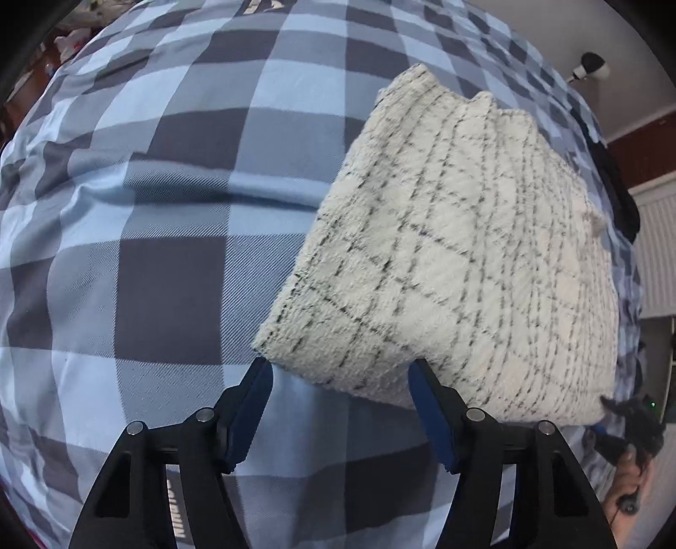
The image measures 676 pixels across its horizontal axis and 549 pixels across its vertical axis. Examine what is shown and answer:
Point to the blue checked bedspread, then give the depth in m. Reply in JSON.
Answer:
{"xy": [160, 236], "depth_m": 0.131}

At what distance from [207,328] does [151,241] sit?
0.220 feet

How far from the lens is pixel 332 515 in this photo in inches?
5.49

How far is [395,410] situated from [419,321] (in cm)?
7.3

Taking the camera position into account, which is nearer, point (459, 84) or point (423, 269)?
point (423, 269)

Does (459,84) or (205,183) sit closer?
(205,183)

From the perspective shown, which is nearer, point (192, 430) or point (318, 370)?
point (192, 430)

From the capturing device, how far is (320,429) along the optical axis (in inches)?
5.75

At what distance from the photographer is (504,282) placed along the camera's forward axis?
15.6 cm

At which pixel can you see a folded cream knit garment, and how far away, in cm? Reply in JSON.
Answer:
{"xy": [456, 262], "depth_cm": 14.4}

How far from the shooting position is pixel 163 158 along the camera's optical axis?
135 mm

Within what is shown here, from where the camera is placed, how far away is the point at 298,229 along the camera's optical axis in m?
0.155

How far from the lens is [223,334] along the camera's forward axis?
13.6 centimetres

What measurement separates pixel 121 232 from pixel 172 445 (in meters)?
0.141

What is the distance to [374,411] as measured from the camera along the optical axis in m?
0.158

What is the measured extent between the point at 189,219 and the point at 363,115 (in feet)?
0.525

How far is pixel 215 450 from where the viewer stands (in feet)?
0.205

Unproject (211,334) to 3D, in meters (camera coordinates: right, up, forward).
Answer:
(-0.075, -0.025, 0.134)

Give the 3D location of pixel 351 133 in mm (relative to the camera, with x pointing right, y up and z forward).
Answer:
(7, 123, 177)
